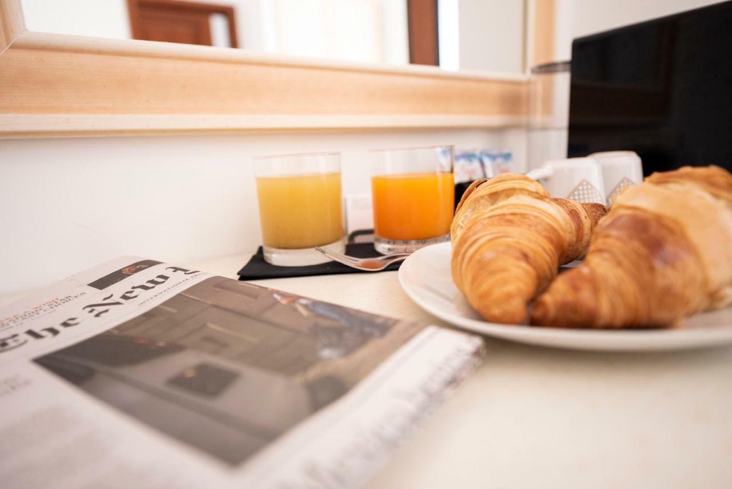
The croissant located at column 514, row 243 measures 7.7 centimetres across.
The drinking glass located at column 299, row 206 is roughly 7.9 centimetres across.
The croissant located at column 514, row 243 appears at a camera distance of 29.1 centimetres.
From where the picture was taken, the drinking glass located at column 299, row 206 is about 47.3 centimetres away.
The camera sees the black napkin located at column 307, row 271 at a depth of 44.8 centimetres.
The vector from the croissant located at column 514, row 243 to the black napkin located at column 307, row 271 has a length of 21.3 centimetres.
